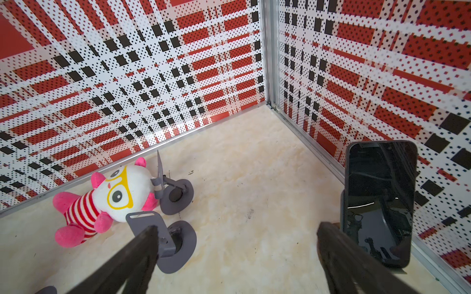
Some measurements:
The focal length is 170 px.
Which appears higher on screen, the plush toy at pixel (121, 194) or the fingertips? The plush toy at pixel (121, 194) is higher in the picture.
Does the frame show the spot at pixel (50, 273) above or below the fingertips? The spot at pixel (50, 273) appears below the fingertips in the frame.
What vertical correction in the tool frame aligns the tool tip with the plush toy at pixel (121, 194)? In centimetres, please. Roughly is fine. Move 15 cm down.
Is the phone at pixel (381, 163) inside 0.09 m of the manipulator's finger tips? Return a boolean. False
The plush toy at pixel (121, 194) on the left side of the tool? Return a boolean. True
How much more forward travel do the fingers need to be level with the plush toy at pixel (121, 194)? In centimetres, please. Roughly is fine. Roughly 20 cm ahead of the tips.
